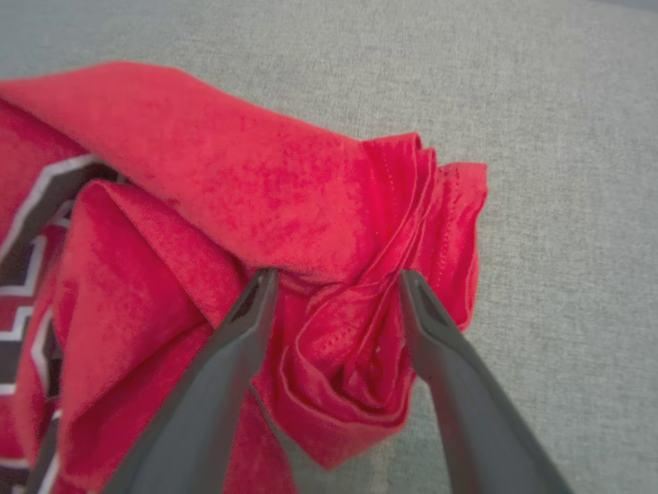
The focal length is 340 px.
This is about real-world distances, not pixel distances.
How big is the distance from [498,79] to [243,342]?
0.179 meters

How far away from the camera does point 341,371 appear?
112mm

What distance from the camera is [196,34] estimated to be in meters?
0.187

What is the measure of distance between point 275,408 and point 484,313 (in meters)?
0.084

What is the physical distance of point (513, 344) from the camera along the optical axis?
0.125 m

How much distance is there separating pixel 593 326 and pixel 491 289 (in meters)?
0.041

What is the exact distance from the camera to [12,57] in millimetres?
180

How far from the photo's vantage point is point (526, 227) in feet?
0.465

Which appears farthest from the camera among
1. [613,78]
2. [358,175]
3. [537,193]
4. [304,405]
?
[613,78]

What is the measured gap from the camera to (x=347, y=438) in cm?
10.6

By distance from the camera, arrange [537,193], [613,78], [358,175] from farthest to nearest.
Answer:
[613,78]
[537,193]
[358,175]

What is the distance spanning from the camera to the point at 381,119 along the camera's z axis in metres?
0.161

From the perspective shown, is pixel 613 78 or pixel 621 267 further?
pixel 613 78

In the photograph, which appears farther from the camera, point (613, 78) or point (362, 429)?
point (613, 78)

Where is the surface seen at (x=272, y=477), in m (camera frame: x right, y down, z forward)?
(-0.018, 0.075, 0.108)

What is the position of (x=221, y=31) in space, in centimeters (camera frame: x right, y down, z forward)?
(-6.2, -12.3, 18.8)

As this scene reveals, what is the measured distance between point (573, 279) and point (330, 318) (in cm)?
10.0

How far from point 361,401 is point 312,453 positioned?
0.023 m

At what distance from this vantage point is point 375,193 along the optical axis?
127 mm

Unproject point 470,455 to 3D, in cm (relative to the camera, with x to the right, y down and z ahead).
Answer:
(2.6, 3.8, 6.1)

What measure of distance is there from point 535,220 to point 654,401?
7.9 cm

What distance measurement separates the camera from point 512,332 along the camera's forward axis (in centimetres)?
12.7

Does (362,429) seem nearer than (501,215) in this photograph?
Yes
